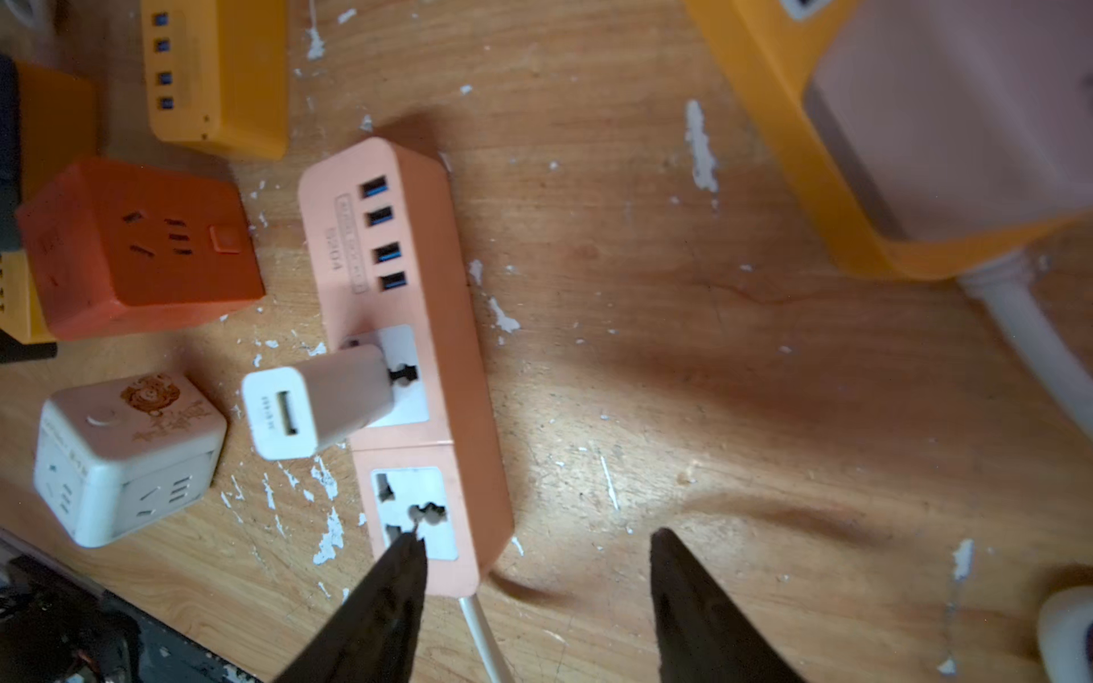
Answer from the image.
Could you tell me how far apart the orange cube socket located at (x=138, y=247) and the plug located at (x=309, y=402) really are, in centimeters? 12.4 cm.
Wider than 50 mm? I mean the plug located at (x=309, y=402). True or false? False.
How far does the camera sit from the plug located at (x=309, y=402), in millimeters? 113 mm.
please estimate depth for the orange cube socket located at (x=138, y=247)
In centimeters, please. 16.2 cm.
